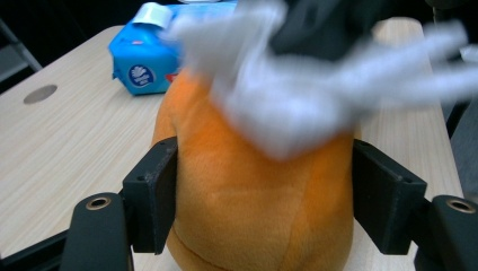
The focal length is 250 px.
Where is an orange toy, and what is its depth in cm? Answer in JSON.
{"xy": [254, 198], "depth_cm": 7.0}
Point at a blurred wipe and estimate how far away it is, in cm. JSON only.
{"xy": [293, 106], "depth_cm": 5.8}
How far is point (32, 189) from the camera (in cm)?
23.7
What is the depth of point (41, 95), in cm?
37.4
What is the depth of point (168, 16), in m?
0.307
